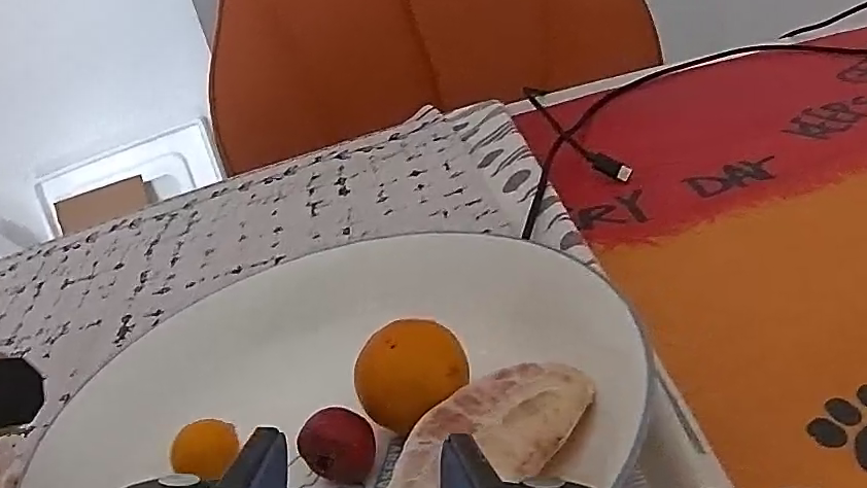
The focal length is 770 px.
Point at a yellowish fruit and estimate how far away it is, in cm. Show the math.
Position in the image: (409, 367)
Endpoints: (363, 406), (451, 333)
Size in pixels = sqrt((451 - 363)**2 + (406 - 333)**2) = 114 px
Physical size ~ 3.7 cm
Distance = focal length * physical size / size in pixels = 770 * 3.7 / 114 = 25.0 cm
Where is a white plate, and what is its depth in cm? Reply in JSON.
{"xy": [266, 353], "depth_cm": 30.4}
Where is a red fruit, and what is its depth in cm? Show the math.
Position in the image: (335, 441)
Endpoints: (303, 427), (373, 462)
Size in pixels = sqrt((373 - 303)**2 + (462 - 427)**2) = 78 px
Physical size ~ 2.5 cm
Distance = focal length * physical size / size in pixels = 770 * 2.5 / 78 = 24.7 cm
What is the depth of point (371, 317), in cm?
30.1
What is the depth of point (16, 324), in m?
0.455
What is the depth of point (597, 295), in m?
0.237
